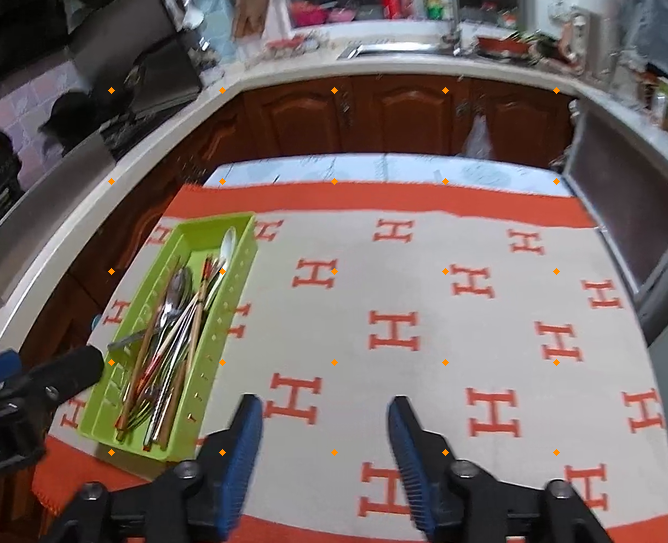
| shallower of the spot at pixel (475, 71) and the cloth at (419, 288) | cloth at (419, 288) |
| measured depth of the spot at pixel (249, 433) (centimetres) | 9 |
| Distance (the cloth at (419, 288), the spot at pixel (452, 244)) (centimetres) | 9 |
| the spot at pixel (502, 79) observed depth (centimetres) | 82 |
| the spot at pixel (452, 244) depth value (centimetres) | 39 |
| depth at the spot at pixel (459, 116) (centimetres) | 95 |
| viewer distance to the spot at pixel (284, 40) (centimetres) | 112 |
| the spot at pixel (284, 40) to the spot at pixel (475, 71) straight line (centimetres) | 75 |
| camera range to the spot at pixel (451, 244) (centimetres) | 39 |
